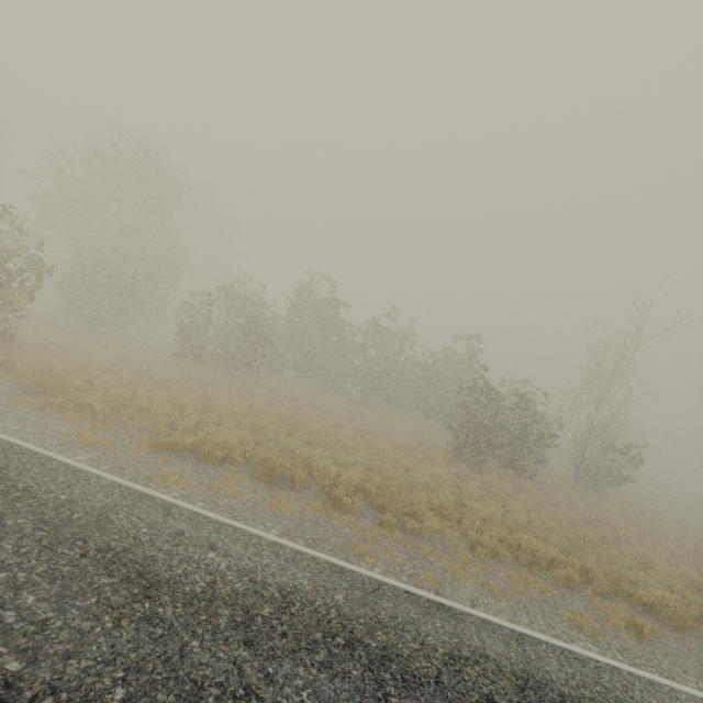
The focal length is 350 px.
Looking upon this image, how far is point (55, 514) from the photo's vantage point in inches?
187

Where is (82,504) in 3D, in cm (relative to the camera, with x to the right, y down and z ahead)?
(-394, 225, 515)

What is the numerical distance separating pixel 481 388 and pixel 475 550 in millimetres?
10389

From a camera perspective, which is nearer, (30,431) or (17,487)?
(17,487)

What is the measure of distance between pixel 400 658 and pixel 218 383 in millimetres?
13329

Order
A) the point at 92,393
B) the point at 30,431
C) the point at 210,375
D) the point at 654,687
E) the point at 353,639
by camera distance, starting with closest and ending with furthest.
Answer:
the point at 353,639 < the point at 654,687 < the point at 30,431 < the point at 92,393 < the point at 210,375

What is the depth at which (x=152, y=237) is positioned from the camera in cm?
2325

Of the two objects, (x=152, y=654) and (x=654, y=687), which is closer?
(x=152, y=654)

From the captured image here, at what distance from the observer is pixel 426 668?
4281 millimetres

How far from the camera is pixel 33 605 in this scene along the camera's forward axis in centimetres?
343

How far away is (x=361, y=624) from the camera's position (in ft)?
15.3

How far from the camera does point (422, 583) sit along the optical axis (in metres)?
6.36

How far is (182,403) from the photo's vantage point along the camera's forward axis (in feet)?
39.0

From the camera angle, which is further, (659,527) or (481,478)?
(659,527)

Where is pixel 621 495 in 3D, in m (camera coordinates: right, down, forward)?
(16.09, 8.62, 20.97)

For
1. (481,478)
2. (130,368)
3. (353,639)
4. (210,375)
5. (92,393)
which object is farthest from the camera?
(210,375)

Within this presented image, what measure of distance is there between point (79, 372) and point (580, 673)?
13.8 meters

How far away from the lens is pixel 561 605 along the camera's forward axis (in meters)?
7.25

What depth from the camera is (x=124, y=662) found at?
319 cm

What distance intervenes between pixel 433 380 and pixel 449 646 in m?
19.9

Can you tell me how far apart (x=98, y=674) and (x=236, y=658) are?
120 cm

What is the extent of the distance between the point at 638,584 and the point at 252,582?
35.2ft

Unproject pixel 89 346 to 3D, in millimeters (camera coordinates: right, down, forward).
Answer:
(-10720, -202, 14383)
